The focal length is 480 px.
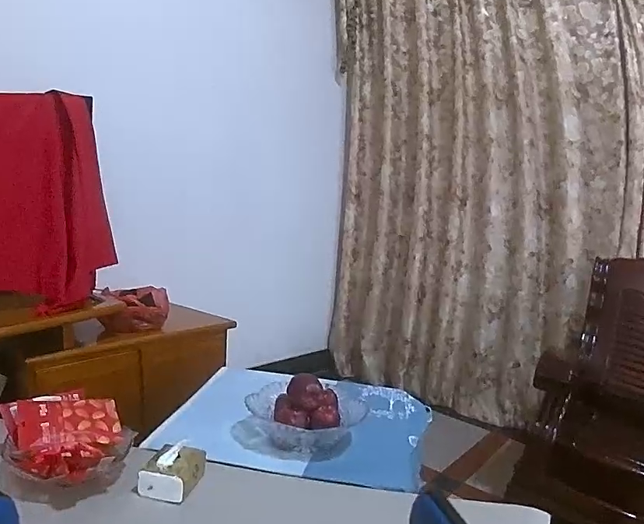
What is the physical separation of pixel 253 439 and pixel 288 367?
175.0 cm

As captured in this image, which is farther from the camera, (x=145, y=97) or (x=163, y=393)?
(x=145, y=97)

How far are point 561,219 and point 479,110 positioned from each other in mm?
717

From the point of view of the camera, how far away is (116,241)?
5.978 feet

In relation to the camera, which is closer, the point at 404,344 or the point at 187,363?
the point at 187,363

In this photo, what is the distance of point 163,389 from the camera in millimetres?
1575

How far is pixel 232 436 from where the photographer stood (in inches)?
39.24

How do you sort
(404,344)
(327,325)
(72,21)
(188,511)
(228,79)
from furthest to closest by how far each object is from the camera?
1. (327,325)
2. (404,344)
3. (228,79)
4. (72,21)
5. (188,511)

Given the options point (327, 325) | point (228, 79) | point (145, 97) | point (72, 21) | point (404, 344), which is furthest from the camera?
point (327, 325)

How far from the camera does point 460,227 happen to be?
8.355ft

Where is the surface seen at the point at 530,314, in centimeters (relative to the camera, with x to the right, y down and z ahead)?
(109.3, 21.4, 231.8)

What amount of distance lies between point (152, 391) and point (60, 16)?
1513 mm

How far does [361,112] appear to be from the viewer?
2.915m

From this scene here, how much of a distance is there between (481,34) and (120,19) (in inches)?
73.14

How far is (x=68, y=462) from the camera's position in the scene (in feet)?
2.067

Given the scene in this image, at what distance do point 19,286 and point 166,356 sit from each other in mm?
579

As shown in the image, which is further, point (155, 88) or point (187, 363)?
point (155, 88)

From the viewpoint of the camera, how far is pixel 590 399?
71.43 inches

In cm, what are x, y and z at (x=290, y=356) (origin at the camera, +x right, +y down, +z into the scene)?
(-18.1, 55.2, 275.9)

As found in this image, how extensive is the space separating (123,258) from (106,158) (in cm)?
42.7

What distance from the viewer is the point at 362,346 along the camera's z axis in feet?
9.491

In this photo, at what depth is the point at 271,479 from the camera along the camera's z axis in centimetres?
83.5

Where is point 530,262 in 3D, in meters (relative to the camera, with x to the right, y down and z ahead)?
(1.082, -0.043, 2.316)
